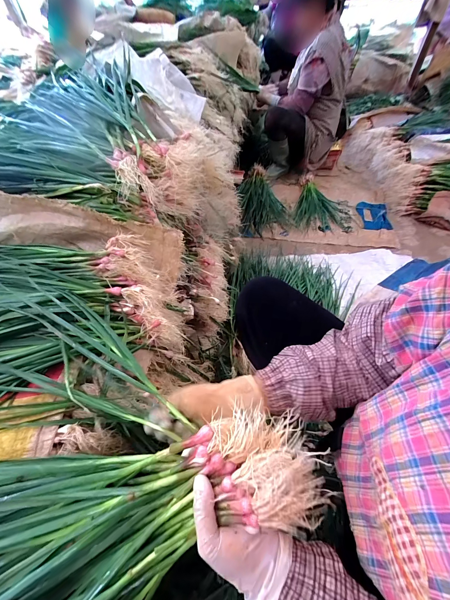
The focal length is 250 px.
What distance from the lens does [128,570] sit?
25.0 centimetres

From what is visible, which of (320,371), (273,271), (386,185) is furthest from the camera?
(386,185)

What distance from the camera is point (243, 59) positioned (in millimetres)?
1821

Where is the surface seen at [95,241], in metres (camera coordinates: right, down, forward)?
(-0.281, -0.126, 0.538)

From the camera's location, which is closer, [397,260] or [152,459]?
[152,459]

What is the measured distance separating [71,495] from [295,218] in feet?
4.58

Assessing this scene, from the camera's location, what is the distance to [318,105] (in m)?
1.32

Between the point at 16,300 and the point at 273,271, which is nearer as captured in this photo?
the point at 16,300

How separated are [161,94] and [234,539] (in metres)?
1.00

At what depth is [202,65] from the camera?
851mm

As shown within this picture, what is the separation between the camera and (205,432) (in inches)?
11.25

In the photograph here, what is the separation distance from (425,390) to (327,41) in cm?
157.6

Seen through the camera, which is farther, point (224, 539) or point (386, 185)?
point (386, 185)

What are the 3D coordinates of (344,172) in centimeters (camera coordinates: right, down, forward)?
(78.7, -83.4, 162.5)

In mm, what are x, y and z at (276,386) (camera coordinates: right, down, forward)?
(74, 126, 359)

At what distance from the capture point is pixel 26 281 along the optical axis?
1.561 ft

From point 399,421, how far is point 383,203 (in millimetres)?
1556

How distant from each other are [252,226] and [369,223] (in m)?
0.62

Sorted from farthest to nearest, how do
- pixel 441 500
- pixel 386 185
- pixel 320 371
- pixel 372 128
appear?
pixel 372 128 → pixel 386 185 → pixel 320 371 → pixel 441 500

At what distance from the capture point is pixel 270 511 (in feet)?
0.79

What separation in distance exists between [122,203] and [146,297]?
0.733 ft

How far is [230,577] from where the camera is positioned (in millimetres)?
239

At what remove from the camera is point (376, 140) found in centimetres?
160.6
